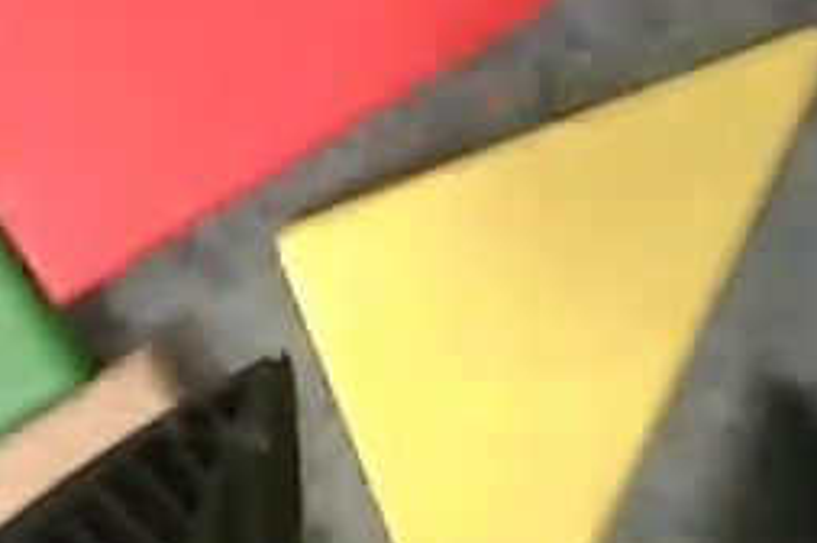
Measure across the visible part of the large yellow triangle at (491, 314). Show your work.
Physical size ≈ 4.9 cm
Edges: (300, 223), (667, 398)
Apparent size = sqrt((667 - 300)^2 + (398 - 223)^2) = 407 px
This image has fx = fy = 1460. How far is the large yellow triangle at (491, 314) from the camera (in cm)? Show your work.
Distance from the camera = focal length * physical size / apparent size = 1460 * 4.9 / 407 = 17.6 cm
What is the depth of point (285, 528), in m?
0.115
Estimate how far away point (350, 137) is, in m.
0.180
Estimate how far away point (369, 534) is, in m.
0.185
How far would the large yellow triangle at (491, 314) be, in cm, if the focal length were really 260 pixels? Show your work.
Distance from the camera = focal length * physical size / apparent size = 260 * 4.9 / 407 = 3.1 cm
